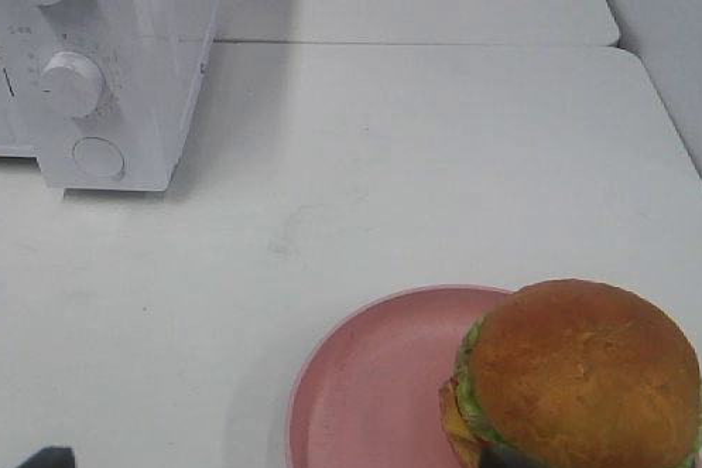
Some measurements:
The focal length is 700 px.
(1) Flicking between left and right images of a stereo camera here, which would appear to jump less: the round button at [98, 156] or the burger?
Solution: The round button
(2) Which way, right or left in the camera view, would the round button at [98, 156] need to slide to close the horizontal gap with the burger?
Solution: Right
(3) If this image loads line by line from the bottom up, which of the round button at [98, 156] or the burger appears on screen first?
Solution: The burger
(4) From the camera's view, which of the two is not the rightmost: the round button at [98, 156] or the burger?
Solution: The round button
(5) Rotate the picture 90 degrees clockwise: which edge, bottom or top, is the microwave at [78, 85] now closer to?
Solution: Top
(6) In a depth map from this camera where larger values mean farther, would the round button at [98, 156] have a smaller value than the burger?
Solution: No
